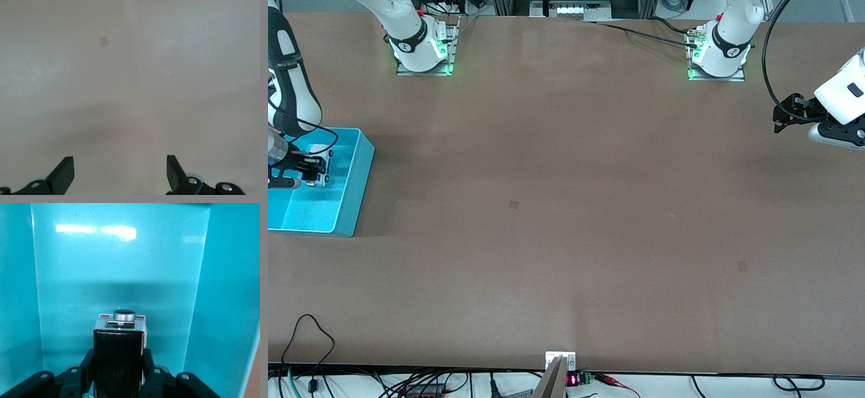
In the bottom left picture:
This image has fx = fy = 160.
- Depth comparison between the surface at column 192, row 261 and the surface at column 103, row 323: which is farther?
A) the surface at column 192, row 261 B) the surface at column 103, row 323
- A
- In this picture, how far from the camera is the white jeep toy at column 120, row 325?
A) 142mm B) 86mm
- A
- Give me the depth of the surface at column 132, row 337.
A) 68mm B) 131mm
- B
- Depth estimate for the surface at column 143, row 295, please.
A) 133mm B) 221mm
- B
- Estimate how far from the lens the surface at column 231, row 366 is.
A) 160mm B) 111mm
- A
